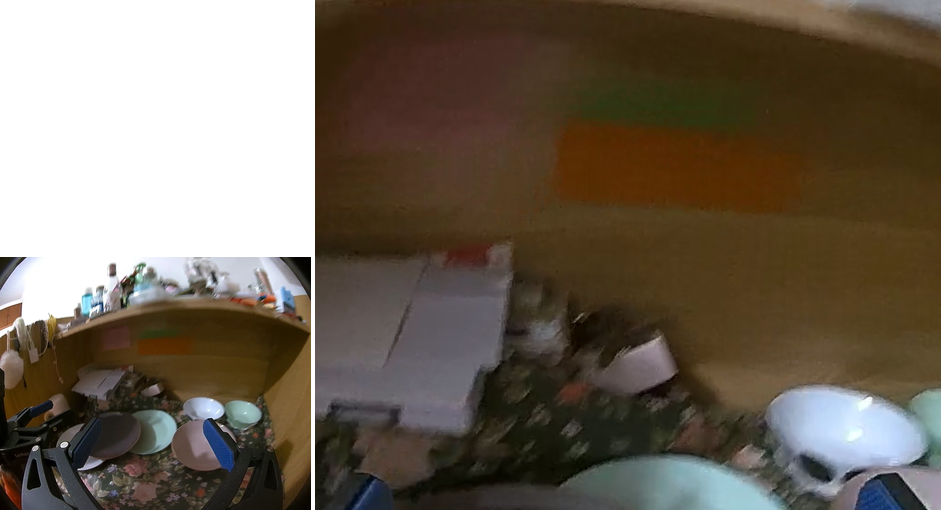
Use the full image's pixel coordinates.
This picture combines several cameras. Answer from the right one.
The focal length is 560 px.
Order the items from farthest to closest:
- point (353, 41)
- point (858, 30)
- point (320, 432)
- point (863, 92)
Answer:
point (863, 92), point (353, 41), point (320, 432), point (858, 30)

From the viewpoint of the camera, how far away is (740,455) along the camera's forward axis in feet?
1.52

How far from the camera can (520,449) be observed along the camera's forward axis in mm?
353

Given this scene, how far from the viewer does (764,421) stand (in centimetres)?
48.8

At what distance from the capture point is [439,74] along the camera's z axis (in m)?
0.41

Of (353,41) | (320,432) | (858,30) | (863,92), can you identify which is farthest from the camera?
(863,92)

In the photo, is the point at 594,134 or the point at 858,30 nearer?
the point at 858,30

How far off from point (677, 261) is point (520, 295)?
13.5 cm

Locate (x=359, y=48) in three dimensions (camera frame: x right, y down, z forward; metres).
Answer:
(-0.215, -0.172, 0.393)

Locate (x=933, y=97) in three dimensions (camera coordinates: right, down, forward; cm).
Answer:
(27.1, -14.8, 43.3)

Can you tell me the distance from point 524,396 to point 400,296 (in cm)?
10.6

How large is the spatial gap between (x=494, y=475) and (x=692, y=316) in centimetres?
22.0

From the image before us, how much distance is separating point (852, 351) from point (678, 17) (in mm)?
389

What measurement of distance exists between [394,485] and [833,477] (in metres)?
0.32

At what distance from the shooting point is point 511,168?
17.20 inches

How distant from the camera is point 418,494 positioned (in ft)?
1.11

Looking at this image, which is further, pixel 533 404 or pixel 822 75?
pixel 822 75

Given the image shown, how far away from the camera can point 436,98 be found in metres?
0.41

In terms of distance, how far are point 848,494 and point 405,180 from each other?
412mm

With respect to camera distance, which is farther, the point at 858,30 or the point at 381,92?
the point at 381,92

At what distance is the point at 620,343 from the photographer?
0.42 meters

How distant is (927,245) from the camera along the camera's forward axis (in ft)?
1.57

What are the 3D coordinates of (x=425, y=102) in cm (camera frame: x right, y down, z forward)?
(-15.9, -12.5, 41.4)
